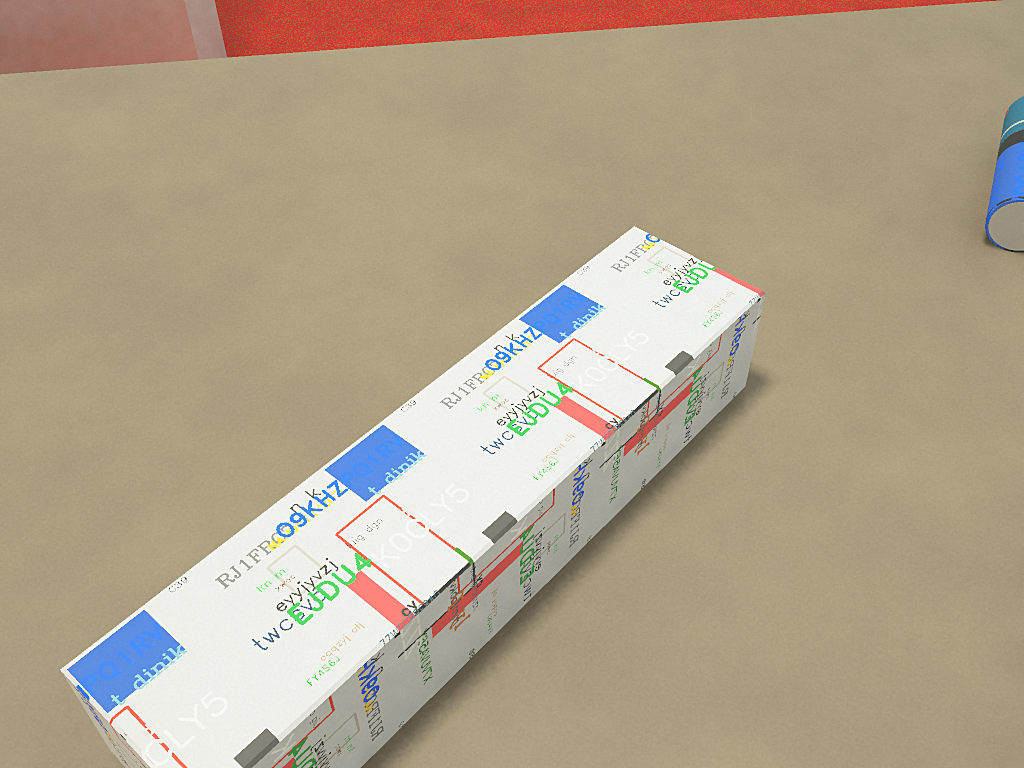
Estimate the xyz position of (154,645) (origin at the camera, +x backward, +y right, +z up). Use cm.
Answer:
(-21.1, -7.1, -5.2)

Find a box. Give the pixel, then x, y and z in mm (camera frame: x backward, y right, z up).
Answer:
[426, 527], at (-231, -19, -31)

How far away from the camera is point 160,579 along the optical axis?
0.267m

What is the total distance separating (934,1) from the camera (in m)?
2.380

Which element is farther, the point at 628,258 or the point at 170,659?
the point at 628,258

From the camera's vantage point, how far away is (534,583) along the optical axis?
0.258 metres

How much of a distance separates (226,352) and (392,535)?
0.394ft

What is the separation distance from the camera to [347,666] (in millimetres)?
207

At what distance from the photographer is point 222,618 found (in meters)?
0.215

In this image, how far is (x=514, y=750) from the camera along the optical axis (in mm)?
235

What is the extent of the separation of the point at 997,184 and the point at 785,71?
0.113m

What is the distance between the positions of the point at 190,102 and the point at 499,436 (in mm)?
248

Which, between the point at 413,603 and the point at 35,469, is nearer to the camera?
the point at 413,603

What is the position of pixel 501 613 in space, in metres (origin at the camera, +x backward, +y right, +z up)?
(-0.251, -0.002, -0.054)

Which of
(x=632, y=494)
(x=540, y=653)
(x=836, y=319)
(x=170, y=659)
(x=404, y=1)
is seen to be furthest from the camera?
(x=404, y=1)

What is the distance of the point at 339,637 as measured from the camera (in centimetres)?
21.2

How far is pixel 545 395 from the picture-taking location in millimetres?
258
